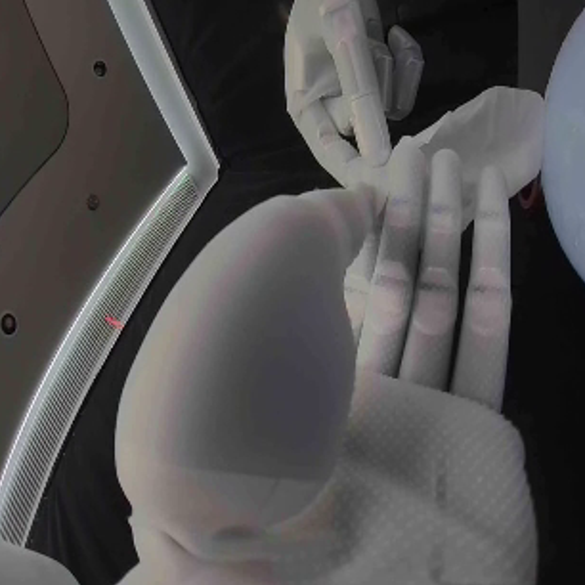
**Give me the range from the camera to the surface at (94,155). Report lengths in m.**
0.965 meters

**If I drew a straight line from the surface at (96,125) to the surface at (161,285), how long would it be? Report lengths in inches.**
28.4 inches

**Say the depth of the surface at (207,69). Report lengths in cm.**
117.5 centimeters

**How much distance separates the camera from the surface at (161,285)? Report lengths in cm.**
119.6 centimeters

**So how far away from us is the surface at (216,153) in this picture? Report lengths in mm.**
1554 millimeters

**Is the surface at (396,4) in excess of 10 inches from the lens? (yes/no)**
yes

